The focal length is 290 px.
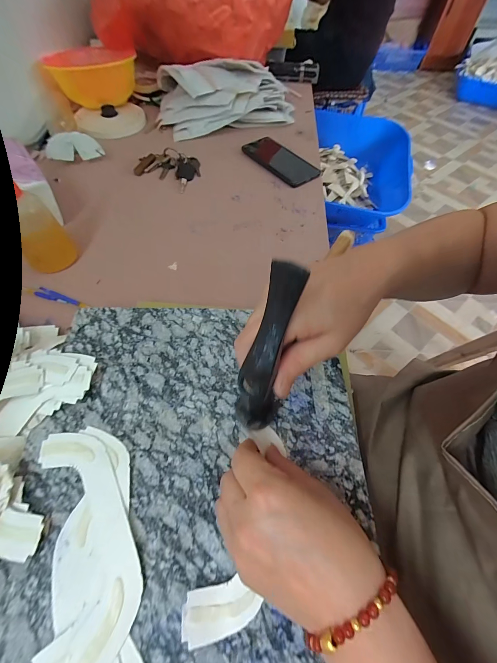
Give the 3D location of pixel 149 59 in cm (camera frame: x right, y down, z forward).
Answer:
(-24.2, -66.4, 69.7)

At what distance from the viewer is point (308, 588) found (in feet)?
0.524

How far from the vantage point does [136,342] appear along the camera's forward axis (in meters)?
0.317

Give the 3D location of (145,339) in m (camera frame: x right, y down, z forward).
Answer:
(-0.115, 0.009, 0.320)

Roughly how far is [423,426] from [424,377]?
109 mm

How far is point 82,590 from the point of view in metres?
0.204

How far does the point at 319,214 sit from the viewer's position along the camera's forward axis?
497 mm

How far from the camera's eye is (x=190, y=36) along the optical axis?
618 millimetres

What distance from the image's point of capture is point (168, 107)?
2.130 feet

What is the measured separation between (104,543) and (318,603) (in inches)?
6.37

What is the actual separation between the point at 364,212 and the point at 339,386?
0.920 meters

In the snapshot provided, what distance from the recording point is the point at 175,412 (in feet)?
0.913

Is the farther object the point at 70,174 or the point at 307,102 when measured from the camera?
the point at 307,102

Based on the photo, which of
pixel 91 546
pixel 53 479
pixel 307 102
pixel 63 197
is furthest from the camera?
pixel 307 102

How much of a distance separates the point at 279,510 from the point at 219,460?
98 millimetres

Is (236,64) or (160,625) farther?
(236,64)

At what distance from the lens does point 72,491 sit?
0.240 metres

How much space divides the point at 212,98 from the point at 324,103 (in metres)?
0.890

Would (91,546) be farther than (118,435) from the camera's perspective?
No

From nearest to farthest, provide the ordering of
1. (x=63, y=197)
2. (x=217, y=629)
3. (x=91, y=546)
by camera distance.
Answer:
1. (x=217, y=629)
2. (x=91, y=546)
3. (x=63, y=197)

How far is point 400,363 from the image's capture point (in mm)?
1077

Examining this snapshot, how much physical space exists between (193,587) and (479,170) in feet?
8.043

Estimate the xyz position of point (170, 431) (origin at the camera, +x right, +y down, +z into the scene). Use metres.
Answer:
(-0.073, 0.094, 0.269)
